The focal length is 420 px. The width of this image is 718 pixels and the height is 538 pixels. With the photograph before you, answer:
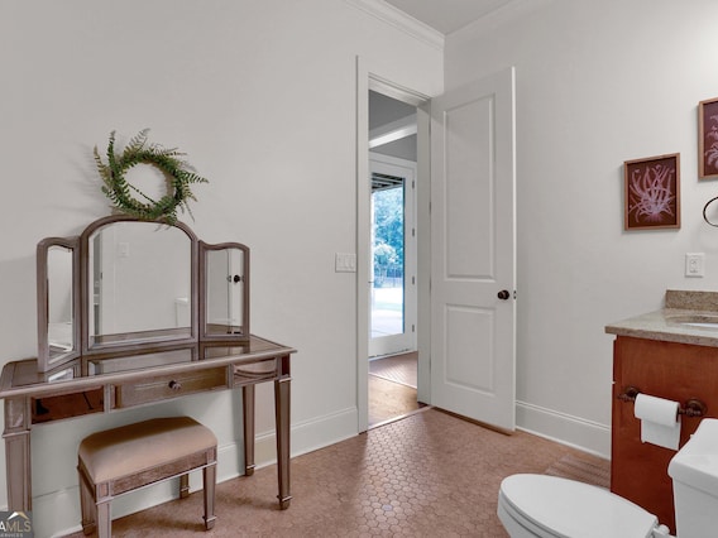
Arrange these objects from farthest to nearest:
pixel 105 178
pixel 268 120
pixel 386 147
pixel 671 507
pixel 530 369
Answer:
1. pixel 386 147
2. pixel 530 369
3. pixel 268 120
4. pixel 105 178
5. pixel 671 507

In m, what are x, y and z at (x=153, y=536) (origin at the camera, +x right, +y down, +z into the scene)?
(-0.84, 1.09, 1.70)

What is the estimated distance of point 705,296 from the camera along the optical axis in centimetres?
207

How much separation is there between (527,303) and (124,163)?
2.45m

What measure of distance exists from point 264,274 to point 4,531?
1425mm

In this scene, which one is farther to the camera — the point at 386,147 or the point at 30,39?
the point at 386,147

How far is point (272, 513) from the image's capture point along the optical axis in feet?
6.10

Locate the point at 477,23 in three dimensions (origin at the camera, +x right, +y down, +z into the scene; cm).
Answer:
(84, -175, 299)

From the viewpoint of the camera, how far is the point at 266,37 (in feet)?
7.49

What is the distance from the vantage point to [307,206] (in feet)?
8.07

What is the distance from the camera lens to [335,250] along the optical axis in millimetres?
2595

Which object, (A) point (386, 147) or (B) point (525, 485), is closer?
(B) point (525, 485)

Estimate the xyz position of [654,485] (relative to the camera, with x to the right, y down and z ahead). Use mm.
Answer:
(1060, 779, 1511)

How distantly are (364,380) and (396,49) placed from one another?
2.27 metres

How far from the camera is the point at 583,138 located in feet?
8.24

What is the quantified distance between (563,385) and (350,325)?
4.52 ft

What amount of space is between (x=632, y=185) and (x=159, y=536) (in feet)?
9.37

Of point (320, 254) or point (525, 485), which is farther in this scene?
point (320, 254)

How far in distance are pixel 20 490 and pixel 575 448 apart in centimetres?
267

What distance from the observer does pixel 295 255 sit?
241 cm

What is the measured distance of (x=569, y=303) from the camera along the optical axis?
8.49ft

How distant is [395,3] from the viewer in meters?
2.78

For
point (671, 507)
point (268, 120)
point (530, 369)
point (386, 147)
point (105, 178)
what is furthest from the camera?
point (386, 147)
